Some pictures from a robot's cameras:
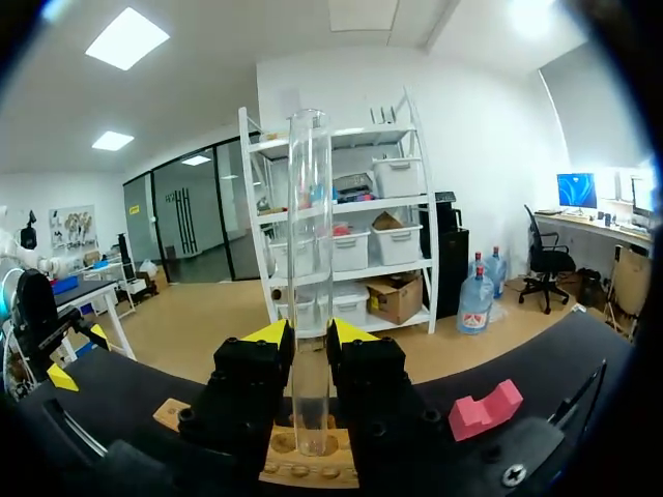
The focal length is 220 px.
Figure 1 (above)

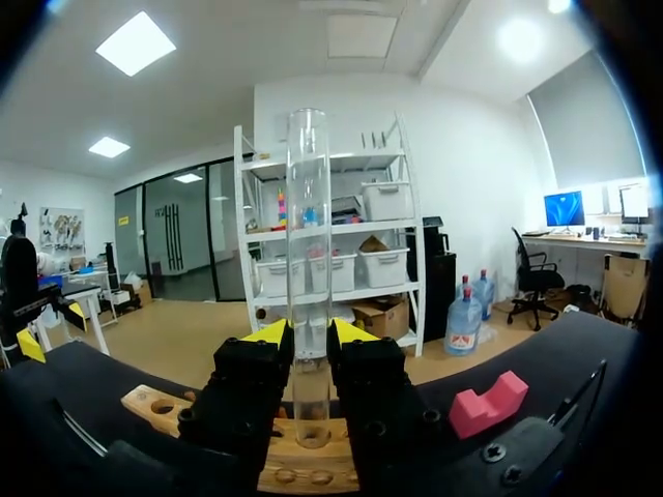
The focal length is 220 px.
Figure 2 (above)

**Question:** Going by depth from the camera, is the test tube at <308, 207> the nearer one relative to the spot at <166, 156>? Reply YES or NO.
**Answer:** YES

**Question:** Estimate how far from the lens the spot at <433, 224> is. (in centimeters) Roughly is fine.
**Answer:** about 162 centimetres

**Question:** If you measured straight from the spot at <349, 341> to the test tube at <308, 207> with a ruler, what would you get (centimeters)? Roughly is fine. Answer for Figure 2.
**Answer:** about 6 centimetres

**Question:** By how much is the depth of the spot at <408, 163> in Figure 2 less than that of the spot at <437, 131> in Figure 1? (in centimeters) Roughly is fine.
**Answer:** 29 centimetres

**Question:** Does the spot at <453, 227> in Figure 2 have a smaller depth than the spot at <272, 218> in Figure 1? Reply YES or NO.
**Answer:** NO

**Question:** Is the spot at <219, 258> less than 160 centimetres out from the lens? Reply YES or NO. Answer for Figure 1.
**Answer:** NO

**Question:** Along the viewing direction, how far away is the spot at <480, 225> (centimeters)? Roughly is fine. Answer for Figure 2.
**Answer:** about 171 centimetres

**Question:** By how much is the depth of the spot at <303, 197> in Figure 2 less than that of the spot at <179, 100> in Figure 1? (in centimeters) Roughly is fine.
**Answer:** 186 centimetres

